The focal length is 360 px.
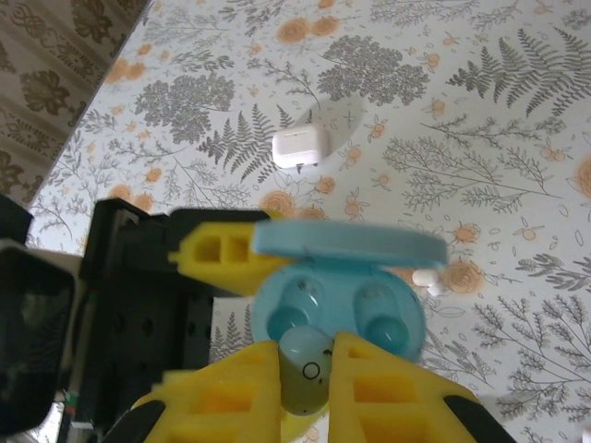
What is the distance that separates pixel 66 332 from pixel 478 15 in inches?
17.85

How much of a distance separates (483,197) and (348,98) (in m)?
0.18

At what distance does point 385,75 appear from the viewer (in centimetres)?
39.1

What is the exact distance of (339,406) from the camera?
2.43 inches

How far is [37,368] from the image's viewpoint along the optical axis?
0.350 feet

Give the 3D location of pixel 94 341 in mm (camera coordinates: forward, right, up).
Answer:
(124, -71, -42)

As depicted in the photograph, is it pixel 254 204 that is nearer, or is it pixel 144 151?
pixel 254 204

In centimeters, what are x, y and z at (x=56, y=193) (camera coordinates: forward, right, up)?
(49.2, -33.3, 3.8)

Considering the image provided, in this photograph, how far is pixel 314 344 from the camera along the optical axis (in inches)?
3.31

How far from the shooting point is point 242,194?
1.305 ft

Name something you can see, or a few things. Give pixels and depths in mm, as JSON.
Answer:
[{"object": "pale blue earbud", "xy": [305, 365], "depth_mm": 83}, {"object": "white earbud", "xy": [429, 280], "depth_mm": 299}, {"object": "closed white case", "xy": [302, 146], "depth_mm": 369}]

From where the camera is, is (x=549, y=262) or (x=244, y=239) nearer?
(x=244, y=239)

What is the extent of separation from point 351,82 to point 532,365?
0.32 m

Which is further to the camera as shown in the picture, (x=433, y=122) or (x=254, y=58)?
(x=254, y=58)

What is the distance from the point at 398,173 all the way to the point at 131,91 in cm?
39.8

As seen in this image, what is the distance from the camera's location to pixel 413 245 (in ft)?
0.31

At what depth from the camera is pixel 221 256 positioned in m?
0.13

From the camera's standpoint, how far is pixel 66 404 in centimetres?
11.9
